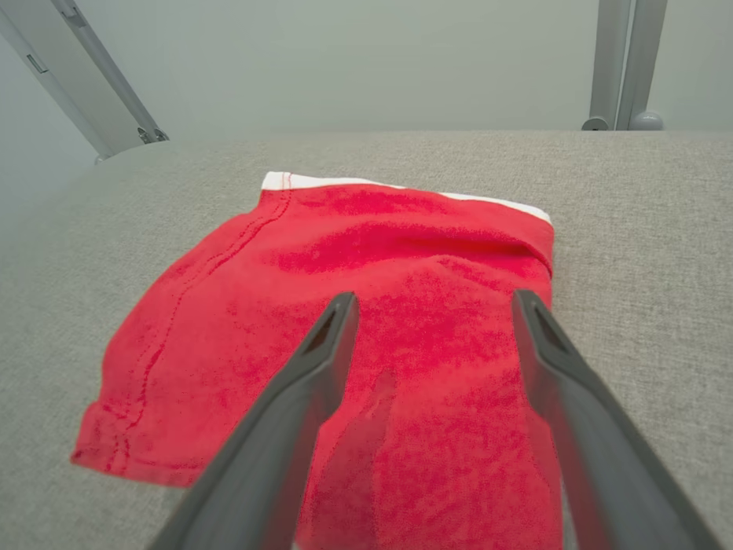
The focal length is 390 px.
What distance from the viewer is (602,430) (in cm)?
6.1

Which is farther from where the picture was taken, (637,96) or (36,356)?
(637,96)

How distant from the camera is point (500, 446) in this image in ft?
0.370

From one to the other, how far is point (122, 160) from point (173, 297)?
1.325 feet

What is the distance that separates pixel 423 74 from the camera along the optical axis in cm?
58.4

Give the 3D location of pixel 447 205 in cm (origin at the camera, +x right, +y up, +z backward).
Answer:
(3.7, 3.1, -17.1)

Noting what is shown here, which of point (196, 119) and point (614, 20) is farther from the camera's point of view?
point (196, 119)

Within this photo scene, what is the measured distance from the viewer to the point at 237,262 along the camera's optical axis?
170 millimetres

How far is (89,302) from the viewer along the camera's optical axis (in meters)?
0.274

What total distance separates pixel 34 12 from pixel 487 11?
2.884ft

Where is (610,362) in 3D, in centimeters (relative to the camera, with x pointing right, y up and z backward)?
(9.5, -3.4, -13.9)

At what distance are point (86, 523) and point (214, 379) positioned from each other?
0.095 meters

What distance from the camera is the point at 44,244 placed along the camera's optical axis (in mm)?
366

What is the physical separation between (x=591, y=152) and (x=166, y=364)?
27.4 centimetres

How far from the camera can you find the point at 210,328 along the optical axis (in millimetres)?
150

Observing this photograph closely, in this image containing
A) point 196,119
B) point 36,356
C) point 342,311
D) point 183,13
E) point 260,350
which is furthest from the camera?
point 196,119

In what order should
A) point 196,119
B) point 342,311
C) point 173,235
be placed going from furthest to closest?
point 196,119
point 173,235
point 342,311

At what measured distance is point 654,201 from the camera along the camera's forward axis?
192 millimetres

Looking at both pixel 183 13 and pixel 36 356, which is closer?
pixel 36 356

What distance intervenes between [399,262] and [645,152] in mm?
205

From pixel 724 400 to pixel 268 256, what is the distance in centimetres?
18.1

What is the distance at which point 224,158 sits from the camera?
15.45 inches

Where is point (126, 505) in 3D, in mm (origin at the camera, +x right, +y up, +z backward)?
(-97, -93, -167)
